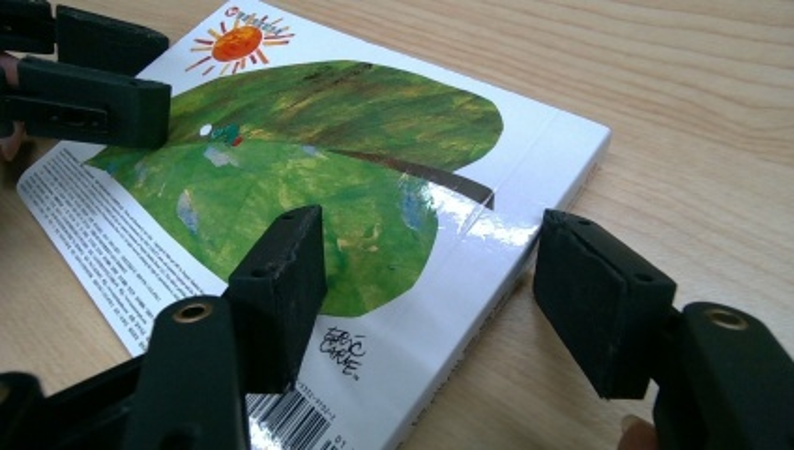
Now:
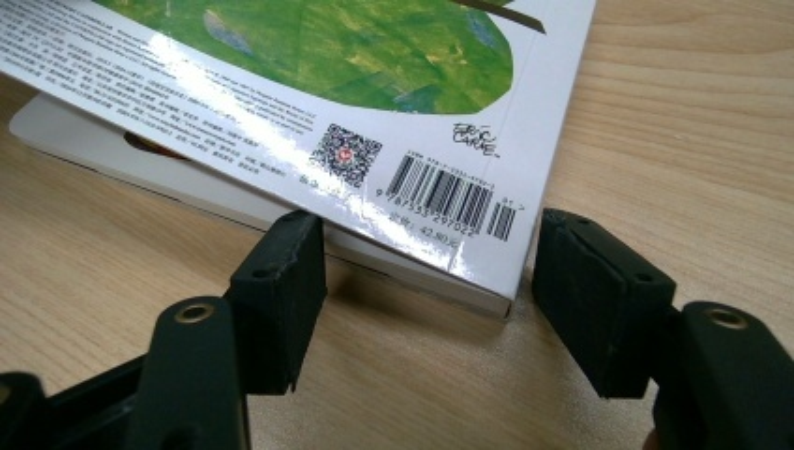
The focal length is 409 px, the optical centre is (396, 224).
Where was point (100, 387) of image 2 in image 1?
on the gripper
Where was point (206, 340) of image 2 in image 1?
on the gripper
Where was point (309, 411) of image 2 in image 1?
out of view
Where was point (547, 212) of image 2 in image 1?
on the gripper
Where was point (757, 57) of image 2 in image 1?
out of view
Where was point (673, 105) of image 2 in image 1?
out of view
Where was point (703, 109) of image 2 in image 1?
out of view
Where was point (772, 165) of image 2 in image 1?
out of view
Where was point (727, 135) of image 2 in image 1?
out of view
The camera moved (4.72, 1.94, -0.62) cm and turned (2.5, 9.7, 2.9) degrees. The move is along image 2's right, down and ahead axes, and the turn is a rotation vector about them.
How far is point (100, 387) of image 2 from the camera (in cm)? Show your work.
Match in image 1: it moves with the camera, so can't triangulate
Estimated depth ~ 6.0 cm
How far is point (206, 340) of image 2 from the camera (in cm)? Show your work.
Match in image 1: it moves with the camera, so can't triangulate
Estimated depth ~ 5.6 cm
